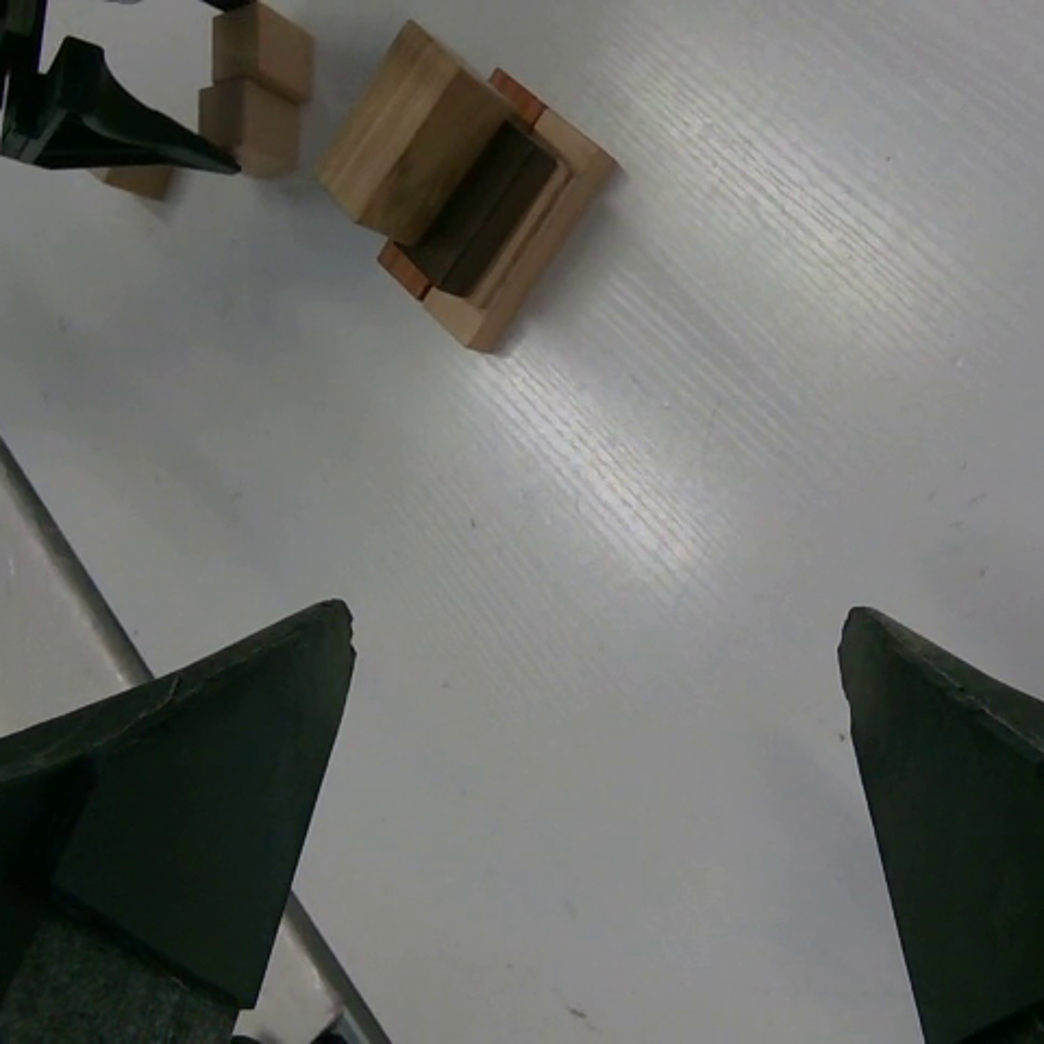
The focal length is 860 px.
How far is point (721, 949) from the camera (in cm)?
30.3
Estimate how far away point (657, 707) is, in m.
0.31
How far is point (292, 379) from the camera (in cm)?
38.9
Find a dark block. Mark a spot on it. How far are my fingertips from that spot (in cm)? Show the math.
Where the fingertips would meet: at (593, 623), depth ≈ 14.9 cm
Dark block: at (512, 172), depth ≈ 28.7 cm
Forward = object depth − fingertip depth = 28.7 − 14.9 = 13.8 cm
Right of the fingertips ≈ -3.2 cm
Down from the fingertips ≈ -13.5 cm
Distance = √(forward² + right² + down²) = √(13.8² + (-3.2)² + (-13.5)²) = 19.6 cm
